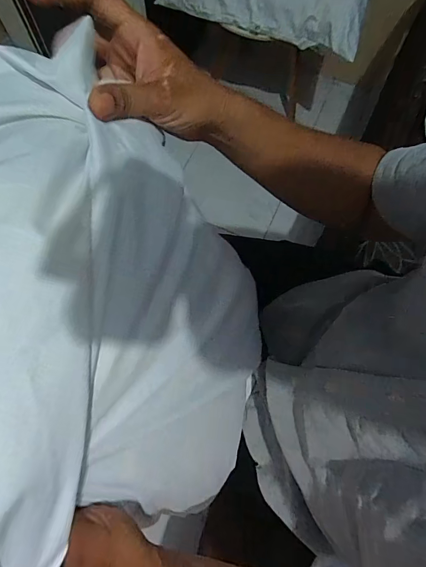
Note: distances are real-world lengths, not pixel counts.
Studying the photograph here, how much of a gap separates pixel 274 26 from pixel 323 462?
1.066 metres

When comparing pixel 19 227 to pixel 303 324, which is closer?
pixel 19 227

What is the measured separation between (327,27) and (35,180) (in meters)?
1.055

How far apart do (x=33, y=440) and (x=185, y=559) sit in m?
0.204

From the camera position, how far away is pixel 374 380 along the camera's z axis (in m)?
0.341

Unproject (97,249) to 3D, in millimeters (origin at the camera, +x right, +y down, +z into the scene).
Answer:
(-62, -18, 185)

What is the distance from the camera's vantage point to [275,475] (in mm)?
513

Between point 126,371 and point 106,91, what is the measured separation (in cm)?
18.6

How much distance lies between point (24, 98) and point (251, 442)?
1.675ft

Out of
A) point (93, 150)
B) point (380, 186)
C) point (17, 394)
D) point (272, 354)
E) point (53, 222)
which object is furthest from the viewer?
point (272, 354)

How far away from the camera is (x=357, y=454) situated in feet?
1.116

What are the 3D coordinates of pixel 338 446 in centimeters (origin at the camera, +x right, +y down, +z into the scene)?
(11.6, 15.2, 36.2)

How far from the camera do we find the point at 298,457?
41.9cm

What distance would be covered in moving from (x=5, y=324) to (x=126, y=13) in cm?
24.4

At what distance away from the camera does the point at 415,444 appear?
0.952 ft

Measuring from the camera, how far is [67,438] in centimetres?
15.3

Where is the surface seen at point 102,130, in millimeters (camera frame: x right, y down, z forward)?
(-74, -102, 226)

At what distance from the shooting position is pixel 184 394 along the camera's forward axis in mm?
280

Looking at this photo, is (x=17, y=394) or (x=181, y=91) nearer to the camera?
(x=17, y=394)

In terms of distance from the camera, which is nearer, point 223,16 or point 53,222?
point 53,222

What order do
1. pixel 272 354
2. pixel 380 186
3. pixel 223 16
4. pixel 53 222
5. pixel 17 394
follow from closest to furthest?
pixel 17 394, pixel 53 222, pixel 380 186, pixel 272 354, pixel 223 16

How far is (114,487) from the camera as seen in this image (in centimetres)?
24.3

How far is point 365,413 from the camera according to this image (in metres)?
0.342
